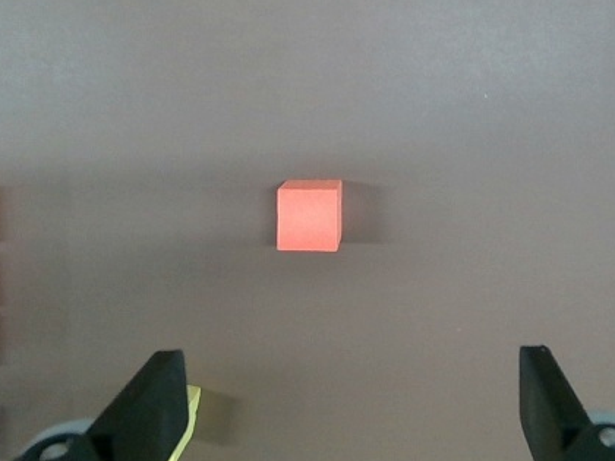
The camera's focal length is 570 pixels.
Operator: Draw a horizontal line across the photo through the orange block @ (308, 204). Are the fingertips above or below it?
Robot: below
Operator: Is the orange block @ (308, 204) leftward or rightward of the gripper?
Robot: left
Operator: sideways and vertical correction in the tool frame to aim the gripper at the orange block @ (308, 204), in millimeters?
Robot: 67 millimetres left; 40 millimetres down
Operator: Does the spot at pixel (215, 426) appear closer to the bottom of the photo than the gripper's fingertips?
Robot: yes
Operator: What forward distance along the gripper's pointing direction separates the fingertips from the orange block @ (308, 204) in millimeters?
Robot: approx. 389 millimetres
